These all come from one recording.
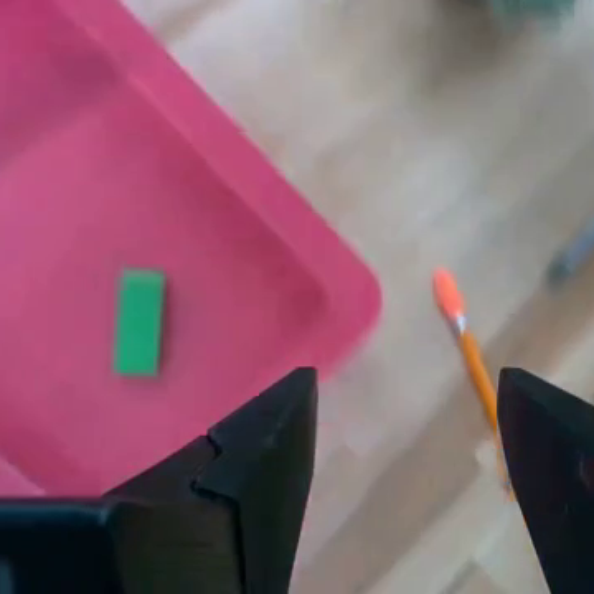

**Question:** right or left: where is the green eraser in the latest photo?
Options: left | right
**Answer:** left

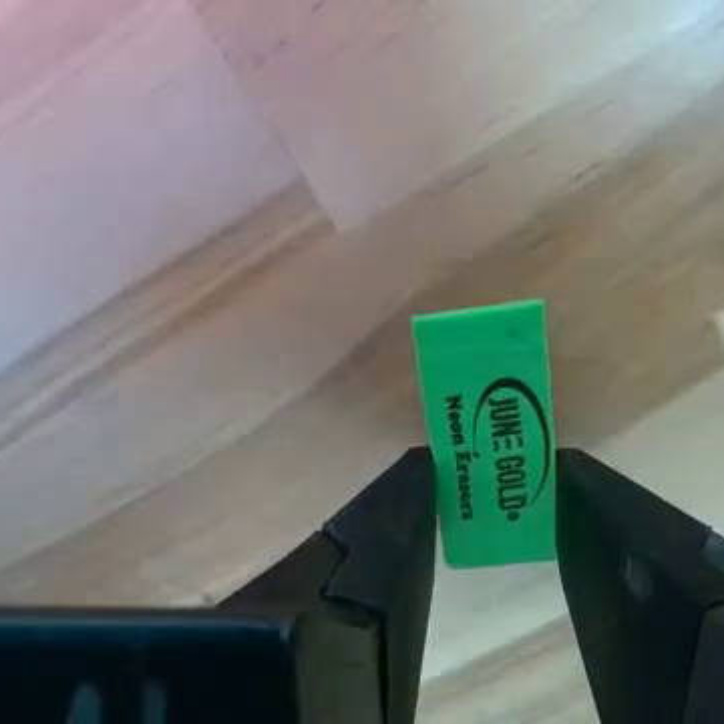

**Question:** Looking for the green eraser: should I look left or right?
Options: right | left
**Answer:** right

